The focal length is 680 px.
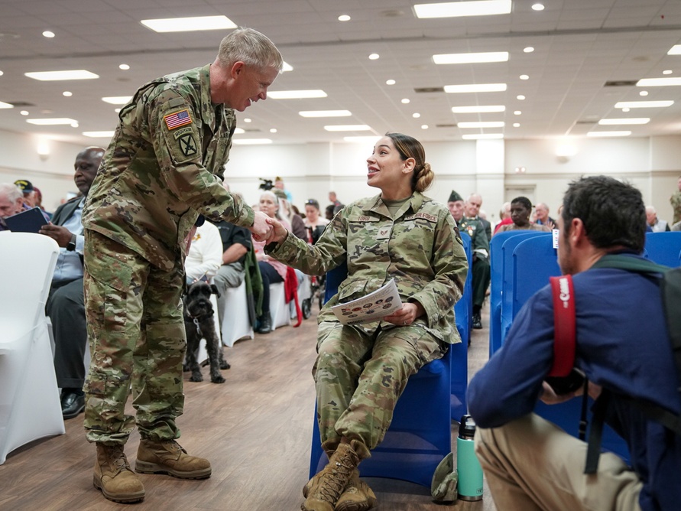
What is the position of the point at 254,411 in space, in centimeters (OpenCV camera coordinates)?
(-43, 79, 343)

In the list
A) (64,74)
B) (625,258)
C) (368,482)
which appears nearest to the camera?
(625,258)

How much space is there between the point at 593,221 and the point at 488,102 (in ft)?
42.5

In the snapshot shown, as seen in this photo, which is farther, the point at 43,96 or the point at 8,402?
the point at 43,96

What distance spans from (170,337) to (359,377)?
2.44ft

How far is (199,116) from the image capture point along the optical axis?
90.0 inches

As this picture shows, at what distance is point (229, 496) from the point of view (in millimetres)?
2267

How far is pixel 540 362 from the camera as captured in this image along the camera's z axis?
1.25m

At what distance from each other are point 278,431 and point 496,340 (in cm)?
107

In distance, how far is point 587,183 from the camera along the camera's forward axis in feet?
4.48

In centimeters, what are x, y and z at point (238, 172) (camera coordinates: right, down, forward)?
(-313, -255, 2092)

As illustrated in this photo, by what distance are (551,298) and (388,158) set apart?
147 centimetres

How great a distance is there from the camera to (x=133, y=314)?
2.30 metres

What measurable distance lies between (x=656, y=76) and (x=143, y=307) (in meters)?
11.3

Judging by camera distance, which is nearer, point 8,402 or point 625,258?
point 625,258

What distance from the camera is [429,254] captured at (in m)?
2.55

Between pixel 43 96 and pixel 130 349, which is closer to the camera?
pixel 130 349

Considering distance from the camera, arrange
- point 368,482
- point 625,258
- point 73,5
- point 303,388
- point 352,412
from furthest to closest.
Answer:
point 73,5 > point 303,388 > point 368,482 > point 352,412 > point 625,258

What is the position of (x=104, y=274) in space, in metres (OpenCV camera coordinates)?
(-0.78, 0.06, 2.25)

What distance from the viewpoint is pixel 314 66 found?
1071 cm

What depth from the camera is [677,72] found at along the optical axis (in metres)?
11.1

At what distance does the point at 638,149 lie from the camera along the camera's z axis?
61.3ft

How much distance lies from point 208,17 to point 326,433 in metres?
7.37
